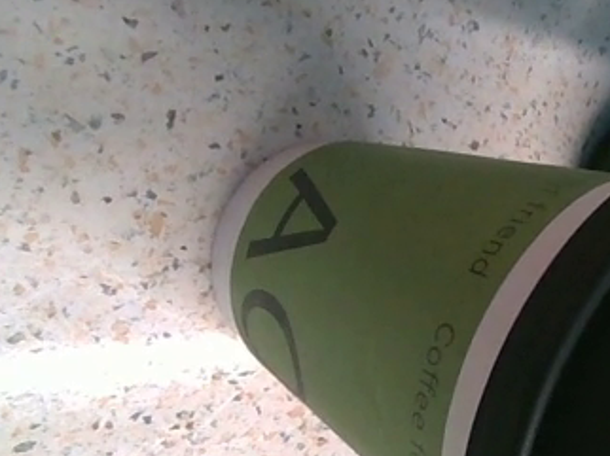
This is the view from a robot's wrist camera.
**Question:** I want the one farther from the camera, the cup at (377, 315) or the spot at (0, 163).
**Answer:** Comparing how far the cup at (377, 315) and the spot at (0, 163) are from the camera, the farther is the spot at (0, 163).

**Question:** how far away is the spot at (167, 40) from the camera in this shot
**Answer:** In camera coordinates, the spot at (167, 40) has a depth of 17.2 cm.

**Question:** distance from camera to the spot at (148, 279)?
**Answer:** The distance from the camera to the spot at (148, 279) is 18.3 cm.

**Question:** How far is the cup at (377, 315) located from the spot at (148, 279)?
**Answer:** A string stretched from the cup at (377, 315) to the spot at (148, 279) would measure 7.5 cm.

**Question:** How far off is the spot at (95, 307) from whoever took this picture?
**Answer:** In camera coordinates, the spot at (95, 307) has a depth of 17.7 cm.

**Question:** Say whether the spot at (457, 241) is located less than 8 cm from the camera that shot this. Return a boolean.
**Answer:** False

